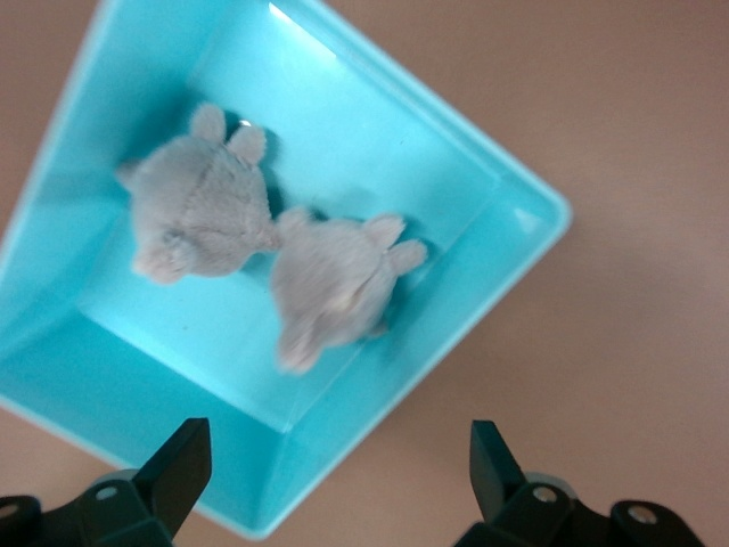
Query: what depth is pixel (x=711, y=438) at
A rough figure will do.
Result: 396 mm
Query: Can you tell if pixel (x=567, y=154) is more than 100 mm away from the camera?
Result: yes
Query: Between pixel (x=633, y=227) and pixel (x=374, y=58), which is further from where the shot was taken?
Result: pixel (x=633, y=227)
Query: Work out how far pixel (x=56, y=56) is from the camera's viewpoint. A rough figure will do.
Result: 300 mm
